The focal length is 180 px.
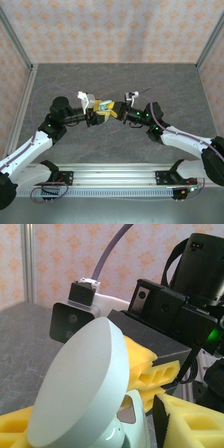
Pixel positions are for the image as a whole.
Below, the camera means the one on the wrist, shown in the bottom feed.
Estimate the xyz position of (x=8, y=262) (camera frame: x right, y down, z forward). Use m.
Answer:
(-0.404, -0.284, 0.693)

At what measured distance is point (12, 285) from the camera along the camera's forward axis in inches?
29.30

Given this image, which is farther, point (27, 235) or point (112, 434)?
point (27, 235)

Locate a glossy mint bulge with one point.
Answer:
(114, 440)

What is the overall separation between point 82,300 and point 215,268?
12.2cm

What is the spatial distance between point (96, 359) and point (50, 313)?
75.8 centimetres

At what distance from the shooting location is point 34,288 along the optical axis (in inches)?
32.72

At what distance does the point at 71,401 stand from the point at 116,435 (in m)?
0.028

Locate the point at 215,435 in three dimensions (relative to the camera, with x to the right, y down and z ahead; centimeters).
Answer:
(3.3, 3.2, 5.9)

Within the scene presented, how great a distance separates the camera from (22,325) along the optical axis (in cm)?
64.9

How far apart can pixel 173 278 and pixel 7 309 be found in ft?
2.367

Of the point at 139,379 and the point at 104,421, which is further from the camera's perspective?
the point at 139,379

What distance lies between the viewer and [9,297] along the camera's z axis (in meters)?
0.749

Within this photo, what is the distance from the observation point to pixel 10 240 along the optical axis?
26.56 inches

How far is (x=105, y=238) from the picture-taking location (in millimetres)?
660

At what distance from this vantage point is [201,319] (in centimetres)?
12.1

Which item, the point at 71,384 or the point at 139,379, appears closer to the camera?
the point at 71,384

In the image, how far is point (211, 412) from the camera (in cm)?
7.2
